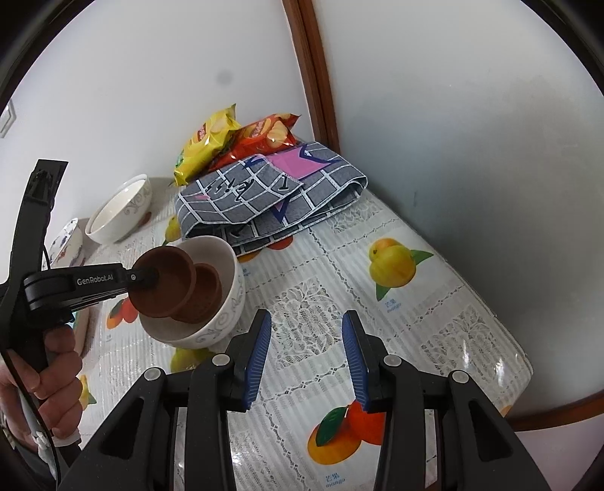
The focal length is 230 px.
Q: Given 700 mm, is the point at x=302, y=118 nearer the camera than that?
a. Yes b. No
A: a
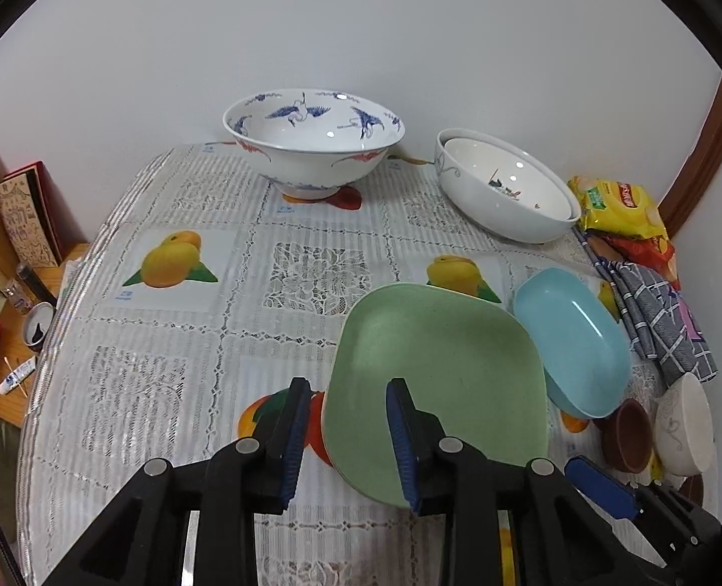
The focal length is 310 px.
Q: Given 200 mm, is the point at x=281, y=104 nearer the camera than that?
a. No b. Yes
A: a
